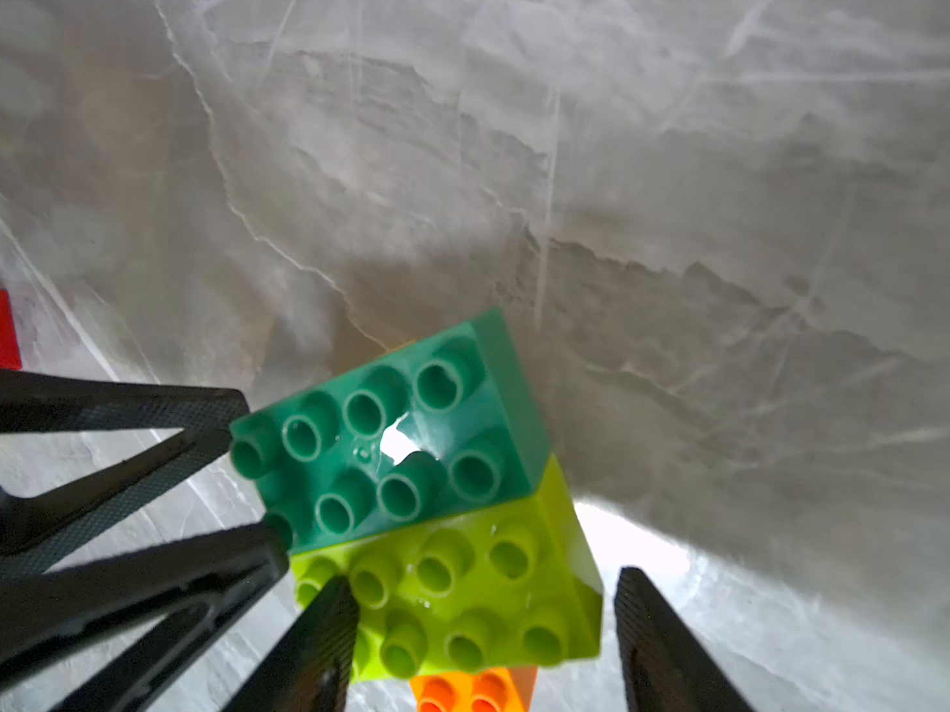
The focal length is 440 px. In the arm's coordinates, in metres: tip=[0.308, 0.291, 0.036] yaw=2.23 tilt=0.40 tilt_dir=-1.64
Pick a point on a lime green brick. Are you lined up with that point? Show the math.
Lime green brick: at (463, 589)
Going straight down, the gripper lands at: (477, 598)
Gap right in the picture ≈ 0.000 m
Gap up in the picture ≈ 0.008 m
Picture right, in the arm's axes = (cos(yaw), sin(yaw)) = (cos(2.23), sin(2.23)) = (-0.612, 0.790)
Picture up, in the arm's axes = (-sin(yaw), cos(yaw)) = (-0.790, -0.612)
Move = gap right × picture right + gap up × picture up = 0.000 × (-0.612, 0.790) + 0.008 × (-0.790, -0.612) = (-0.006, -0.005) m
Target = tip + move = (0.308, 0.291) + (-0.006, -0.005) = (0.302, 0.286) m
Length of the move = √((-0.006)² + (-0.005)²) = 0.008 m
Lined up (within 0.02 m)? 0.008 < 0.02, so yes
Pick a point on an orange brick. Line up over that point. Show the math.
Orange brick: at (476, 696)
Going straight down, the gripper lands at: (477, 598)
Gap right in the picture ≈ 0.000 m
Gap up in the picture ≈ -0.024 m
Picture right, in the arm's axes = (cos(yaw), sin(yaw)) = (cos(2.23), sin(2.23)) = (-0.612, 0.790)
Picture up, in the arm's axes = (-sin(yaw), cos(yaw)) = (-0.790, -0.612)
Move = gap right × picture right + gap up × picture up = 0.000 × (-0.612, 0.790) + (-0.024) × (-0.790, -0.612) = (0.019, 0.015) m
Target = tip + move = (0.308, 0.291) + (0.019, 0.015) = (0.327, 0.306) m
Length of the move = √(0.019² + 0.015²) = 0.024 m
Already lined up (within 0.02 m)? 0.024 ≥ 0.02, so no
